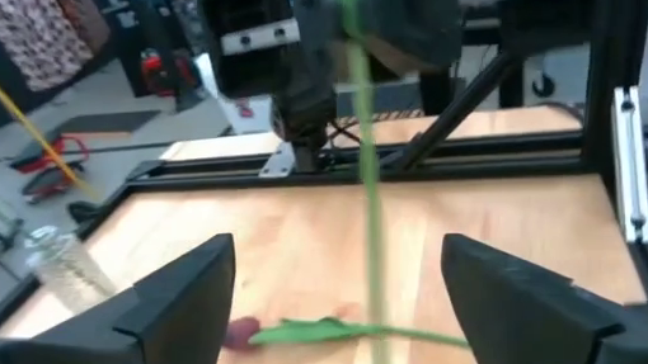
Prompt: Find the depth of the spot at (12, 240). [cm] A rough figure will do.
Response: 251 centimeters

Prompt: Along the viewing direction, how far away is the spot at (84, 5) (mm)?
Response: 5027 millimeters

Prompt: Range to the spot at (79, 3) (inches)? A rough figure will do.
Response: 197 inches

